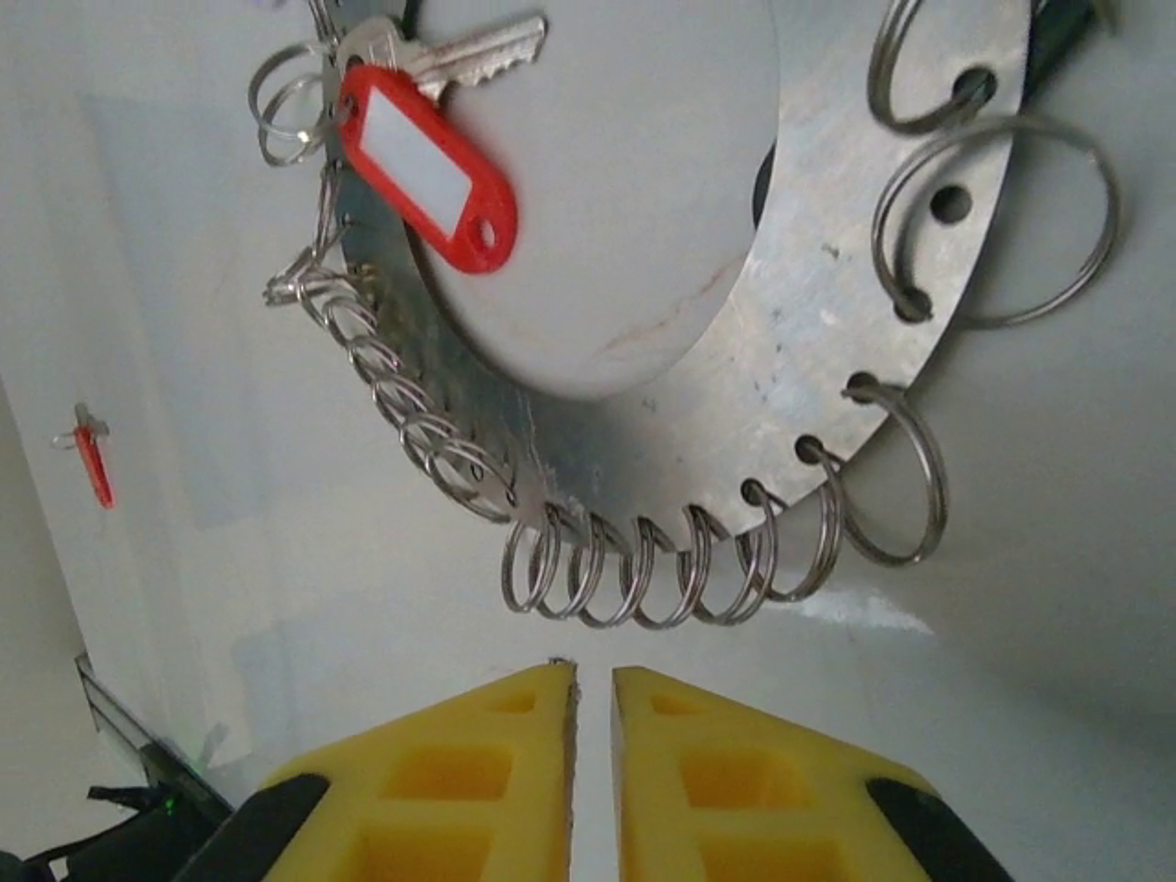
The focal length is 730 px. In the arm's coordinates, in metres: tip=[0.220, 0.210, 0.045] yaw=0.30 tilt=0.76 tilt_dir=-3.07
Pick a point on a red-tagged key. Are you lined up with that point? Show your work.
Red-tagged key: pixel (427, 169)
Where the gripper would land if lowered vertically: (722, 610)
Offset right in the picture ≈ -0.066 m
Offset up in the picture ≈ 0.068 m
Picture right, in the arm's axes = (cos(yaw), sin(yaw)) = (cos(0.30), sin(0.30)) = (0.955, 0.296)
Picture up, in the arm's axes = (-sin(yaw), cos(yaw)) = (-0.296, 0.955)
Move = offset right × picture right + offset up × picture up = -0.066 × (0.955, 0.296) + 0.068 × (-0.296, 0.955) = (-0.083, 0.045) m
Goal = tip + move = (0.220, 0.210) + (-0.083, 0.045) = (0.137, 0.255) m
Length of the move = √((-0.083)² + 0.045²) = 0.094 m
Lined up (within 0.02 m)? 0.094 ≥ 0.02, so no
